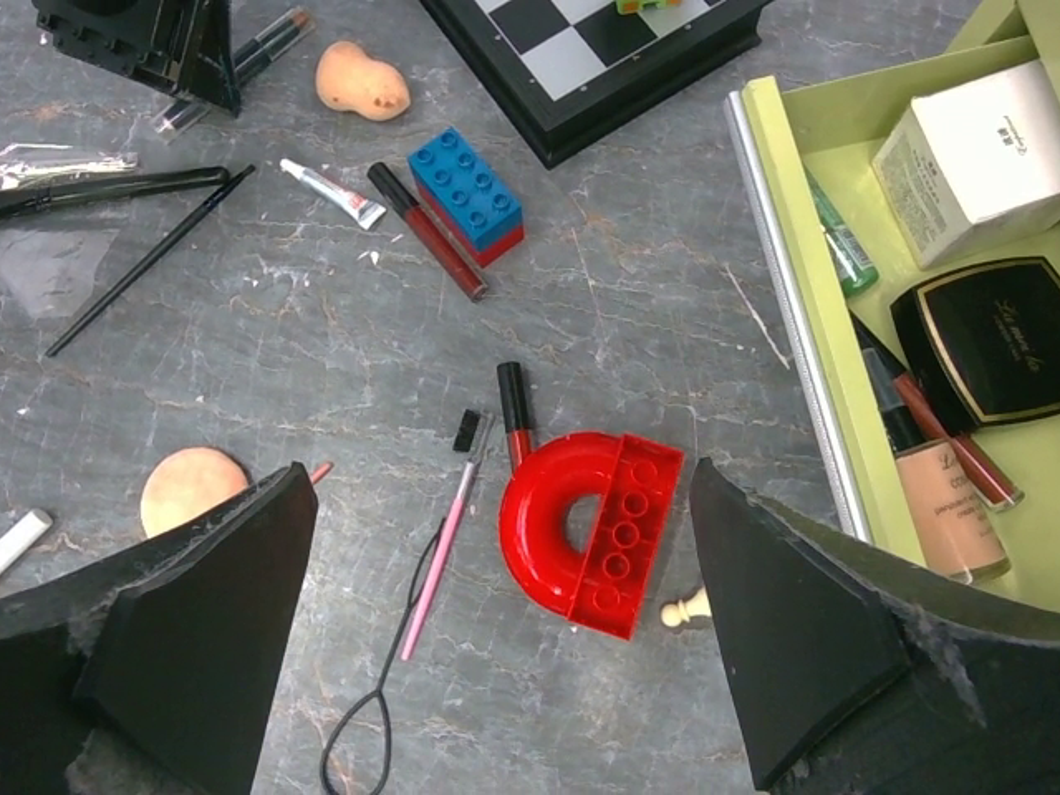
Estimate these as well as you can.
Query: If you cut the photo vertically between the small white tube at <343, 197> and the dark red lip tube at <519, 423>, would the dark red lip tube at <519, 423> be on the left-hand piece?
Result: no
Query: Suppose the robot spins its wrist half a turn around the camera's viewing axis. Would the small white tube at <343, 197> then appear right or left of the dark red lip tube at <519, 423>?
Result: right
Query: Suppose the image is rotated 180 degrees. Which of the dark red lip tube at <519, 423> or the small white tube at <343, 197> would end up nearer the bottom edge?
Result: the small white tube
